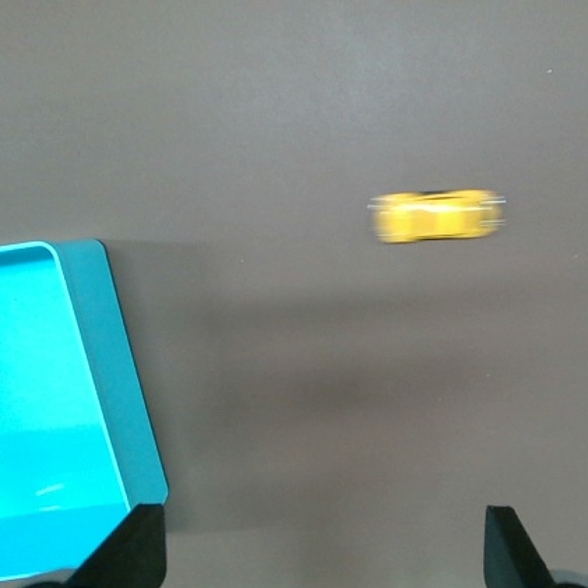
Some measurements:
The gap between the jaw tips and the yellow beetle car at 423,215 is about 41.7 centimeters.
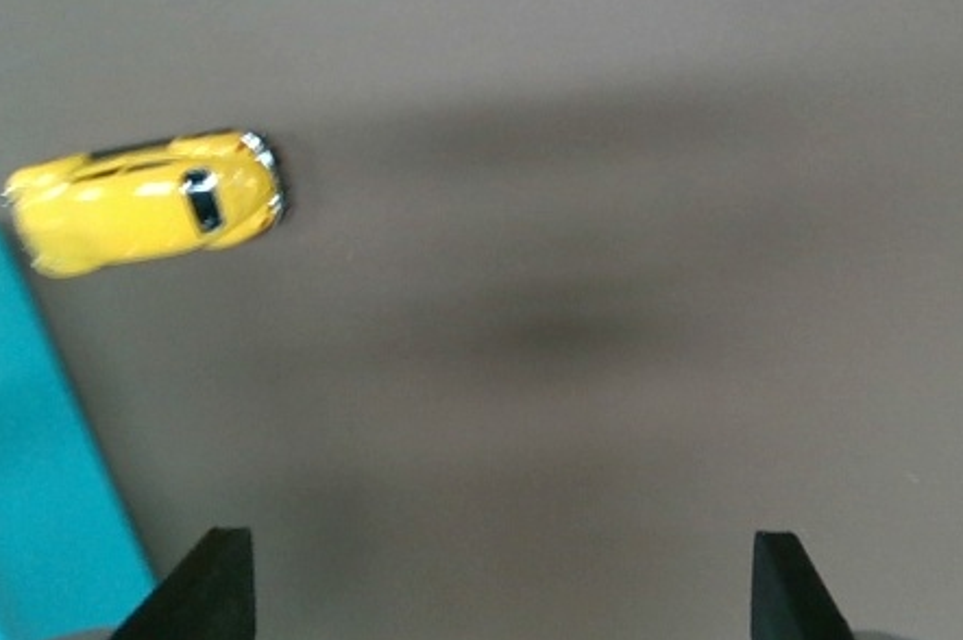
The gap between the jaw tips and the yellow beetle car at 208,190 is about 22.4 centimeters.
